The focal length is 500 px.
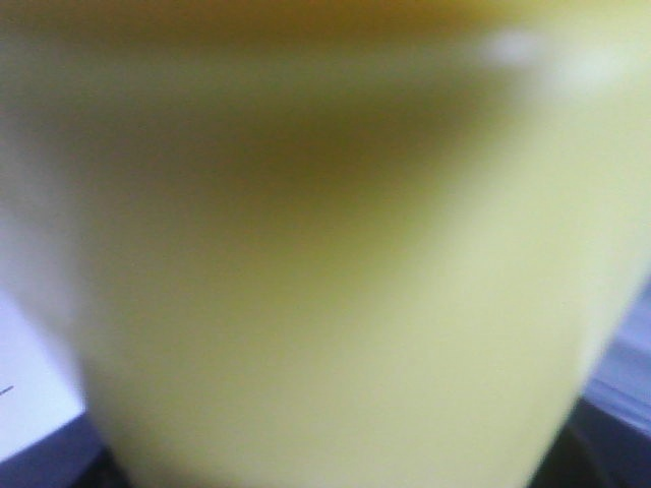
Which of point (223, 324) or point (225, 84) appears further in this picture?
point (225, 84)

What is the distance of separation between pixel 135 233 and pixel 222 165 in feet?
0.076

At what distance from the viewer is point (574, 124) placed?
0.388 ft

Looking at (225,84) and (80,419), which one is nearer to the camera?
(80,419)

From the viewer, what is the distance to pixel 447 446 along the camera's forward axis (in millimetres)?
86

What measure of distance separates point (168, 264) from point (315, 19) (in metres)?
0.073

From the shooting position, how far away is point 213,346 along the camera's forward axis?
83mm

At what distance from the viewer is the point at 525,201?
0.109 meters

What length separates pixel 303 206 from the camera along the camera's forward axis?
96 mm

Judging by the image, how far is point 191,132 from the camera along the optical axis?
11.8 centimetres

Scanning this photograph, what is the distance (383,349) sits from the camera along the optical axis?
85mm

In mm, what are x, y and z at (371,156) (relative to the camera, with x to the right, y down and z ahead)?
(10, -16, 105)

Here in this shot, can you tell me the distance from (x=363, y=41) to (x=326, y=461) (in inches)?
3.78

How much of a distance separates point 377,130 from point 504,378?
56 mm

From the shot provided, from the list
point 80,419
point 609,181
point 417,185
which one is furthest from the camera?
point 609,181

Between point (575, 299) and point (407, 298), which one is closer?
point (407, 298)

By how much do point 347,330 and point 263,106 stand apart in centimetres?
6.1

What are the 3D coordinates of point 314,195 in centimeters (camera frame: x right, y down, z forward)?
(-0.1, -0.7, 9.8)

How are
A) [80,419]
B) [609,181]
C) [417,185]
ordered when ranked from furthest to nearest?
[609,181]
[417,185]
[80,419]

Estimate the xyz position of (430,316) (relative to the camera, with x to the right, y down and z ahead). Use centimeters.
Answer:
(2.0, 1.5, 9.0)

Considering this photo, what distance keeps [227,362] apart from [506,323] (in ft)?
0.179

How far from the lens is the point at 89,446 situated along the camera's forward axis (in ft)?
0.239

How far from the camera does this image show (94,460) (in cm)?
7.1
